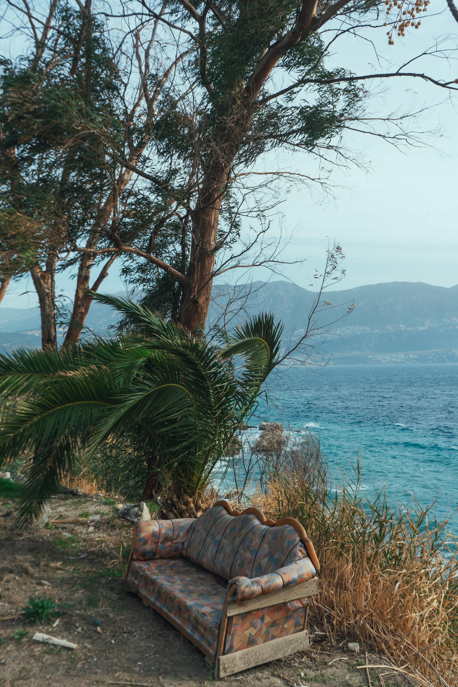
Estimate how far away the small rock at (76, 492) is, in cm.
726.2
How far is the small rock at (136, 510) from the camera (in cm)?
526.2
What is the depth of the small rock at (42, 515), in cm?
539.8
